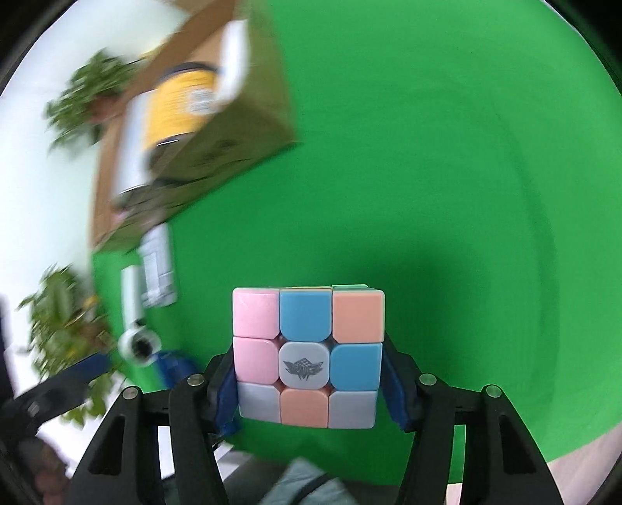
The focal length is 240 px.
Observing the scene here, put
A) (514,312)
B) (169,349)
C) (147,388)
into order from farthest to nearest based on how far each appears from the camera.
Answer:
(147,388)
(169,349)
(514,312)

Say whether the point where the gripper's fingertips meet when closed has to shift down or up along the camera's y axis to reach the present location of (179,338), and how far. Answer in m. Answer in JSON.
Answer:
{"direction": "down", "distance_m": 0.053}

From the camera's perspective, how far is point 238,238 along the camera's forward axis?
0.198 m

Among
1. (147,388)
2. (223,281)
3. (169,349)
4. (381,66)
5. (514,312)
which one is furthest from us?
(147,388)

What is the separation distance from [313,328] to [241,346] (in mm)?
30

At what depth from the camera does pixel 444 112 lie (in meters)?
0.115

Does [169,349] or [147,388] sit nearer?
[169,349]

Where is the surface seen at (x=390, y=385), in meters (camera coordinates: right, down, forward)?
(0.030, 0.045, 0.079)

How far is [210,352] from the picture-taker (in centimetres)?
22.9

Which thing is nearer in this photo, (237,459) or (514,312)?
(514,312)

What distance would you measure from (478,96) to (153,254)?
36.6 cm

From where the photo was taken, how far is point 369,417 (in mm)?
80

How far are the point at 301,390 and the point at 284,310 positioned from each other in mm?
33

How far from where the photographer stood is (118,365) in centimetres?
44.9

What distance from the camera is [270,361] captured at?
3.42 inches

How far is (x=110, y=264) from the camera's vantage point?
38.5 centimetres

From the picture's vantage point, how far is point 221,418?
0.065 m

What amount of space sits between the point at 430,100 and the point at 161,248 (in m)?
0.311

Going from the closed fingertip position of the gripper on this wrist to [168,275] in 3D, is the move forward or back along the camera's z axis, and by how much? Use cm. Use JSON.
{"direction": "forward", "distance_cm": 12.5}

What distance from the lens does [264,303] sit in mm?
90

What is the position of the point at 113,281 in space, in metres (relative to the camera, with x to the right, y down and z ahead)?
(-0.417, 0.031, 0.383)

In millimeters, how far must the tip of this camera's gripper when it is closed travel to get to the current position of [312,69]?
207

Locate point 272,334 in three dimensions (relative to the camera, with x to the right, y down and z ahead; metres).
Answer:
(-0.014, 0.026, 0.087)

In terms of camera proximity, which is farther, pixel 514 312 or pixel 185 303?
pixel 185 303

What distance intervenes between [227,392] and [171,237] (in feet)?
0.772

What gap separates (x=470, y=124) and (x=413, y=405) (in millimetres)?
159

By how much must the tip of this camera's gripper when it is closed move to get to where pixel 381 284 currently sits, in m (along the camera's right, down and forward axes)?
(0.044, -0.025, 0.018)
